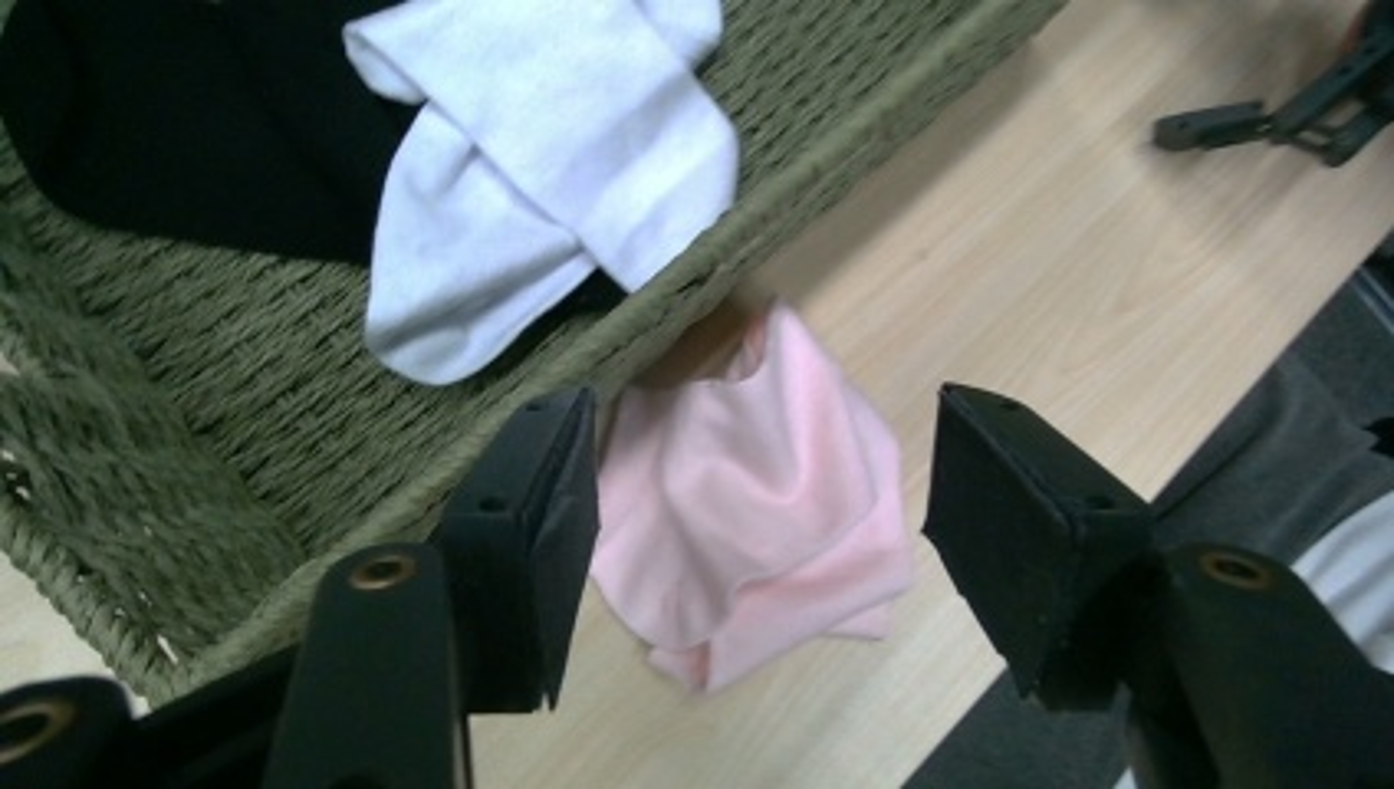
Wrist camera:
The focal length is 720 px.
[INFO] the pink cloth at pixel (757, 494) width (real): 128 mm.
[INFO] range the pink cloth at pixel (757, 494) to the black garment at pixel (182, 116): 235 mm.
